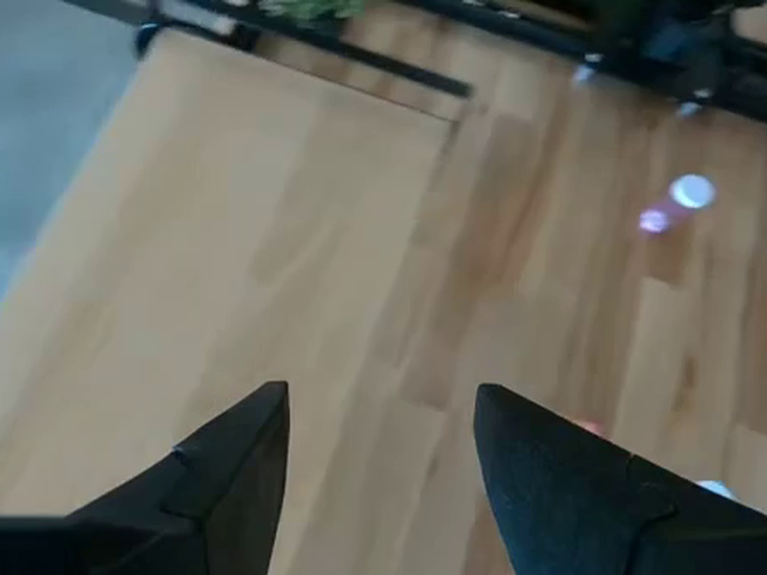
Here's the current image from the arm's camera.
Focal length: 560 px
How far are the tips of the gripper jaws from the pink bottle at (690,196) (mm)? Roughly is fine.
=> Around 434 millimeters
